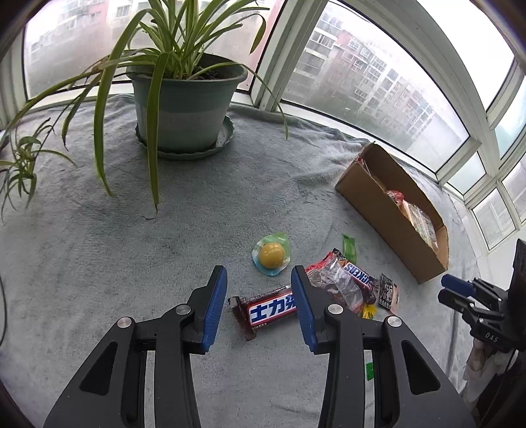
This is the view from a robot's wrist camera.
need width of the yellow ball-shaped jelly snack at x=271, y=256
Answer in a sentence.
Width-wise, the yellow ball-shaped jelly snack at x=271, y=256 comes in at 2.6 cm.
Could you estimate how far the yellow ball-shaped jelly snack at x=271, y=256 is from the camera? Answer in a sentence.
The distance from the camera to the yellow ball-shaped jelly snack at x=271, y=256 is 19.4 cm.
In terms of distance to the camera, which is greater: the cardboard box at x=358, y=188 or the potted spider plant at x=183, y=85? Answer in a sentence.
Of the cardboard box at x=358, y=188 and the potted spider plant at x=183, y=85, the more remote from the camera is the cardboard box.
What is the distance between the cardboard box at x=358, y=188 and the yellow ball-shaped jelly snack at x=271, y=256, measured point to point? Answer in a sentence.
The real-world distance between the cardboard box at x=358, y=188 and the yellow ball-shaped jelly snack at x=271, y=256 is approximately 18.1 cm.
